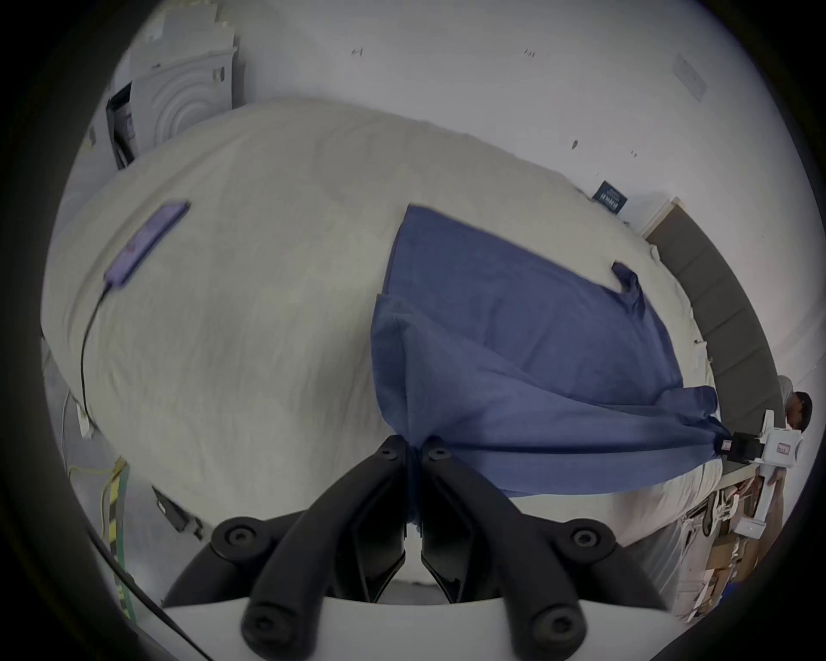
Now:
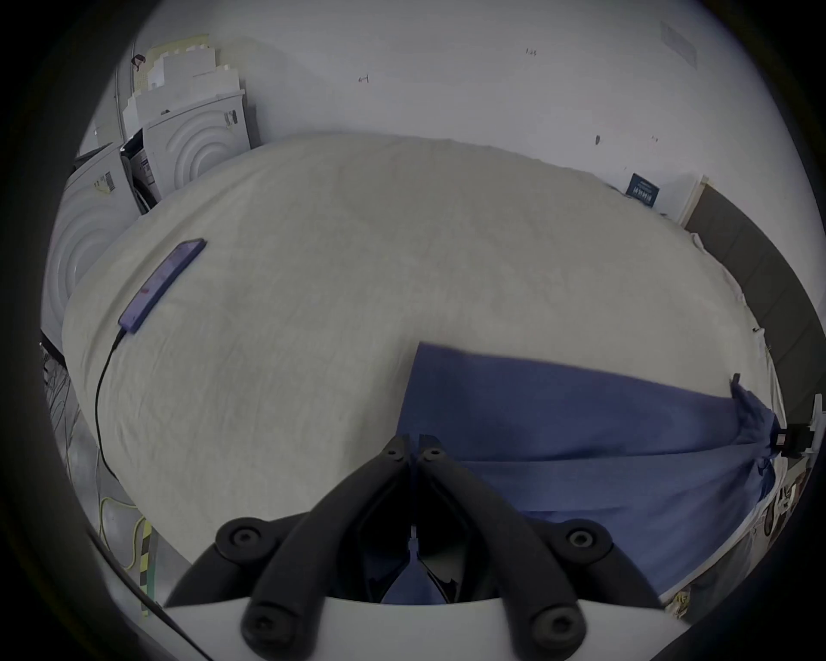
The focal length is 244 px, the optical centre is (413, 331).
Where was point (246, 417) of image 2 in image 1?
[232, 358]
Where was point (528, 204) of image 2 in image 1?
[487, 198]
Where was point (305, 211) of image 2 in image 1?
[284, 184]
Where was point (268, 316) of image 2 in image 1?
[250, 277]
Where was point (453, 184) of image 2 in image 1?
[421, 172]
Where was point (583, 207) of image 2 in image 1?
[541, 206]
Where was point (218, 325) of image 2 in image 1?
[205, 282]
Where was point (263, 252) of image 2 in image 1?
[245, 219]
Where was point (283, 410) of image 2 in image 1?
[263, 353]
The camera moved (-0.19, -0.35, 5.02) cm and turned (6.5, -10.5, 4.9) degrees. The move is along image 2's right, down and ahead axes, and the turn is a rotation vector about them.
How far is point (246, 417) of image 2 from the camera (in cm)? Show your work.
Match in image 1: (232, 358)
Lens distortion: too large to triangulate
Depth ≈ 12.7 cm
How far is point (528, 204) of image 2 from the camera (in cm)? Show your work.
Match in image 1: (487, 198)
Lens distortion: too large to triangulate
Depth ≈ 33.2 cm
